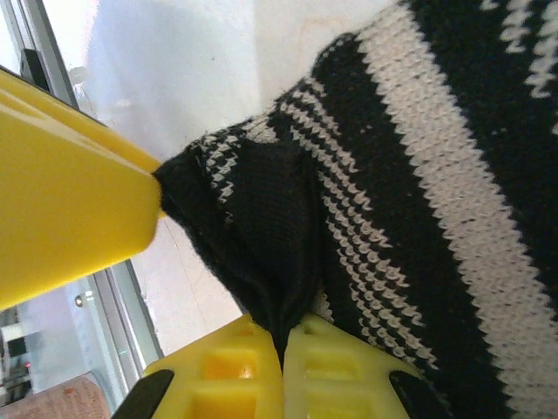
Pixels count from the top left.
Along the viewing direction, how far away is point (251, 50)?
=> Roughly 10.5 cm.
Depth order question: does point (56, 319) come after point (243, 178) going away from the camera? Answer yes or no.
=> Yes.
For point (279, 228) and point (180, 300), which is farther from the camera?
=> Point (180, 300).
depth from camera for point (214, 180)
=> Roughly 8.8 cm.
distance camera point (241, 144)
=> Roughly 8.7 cm.
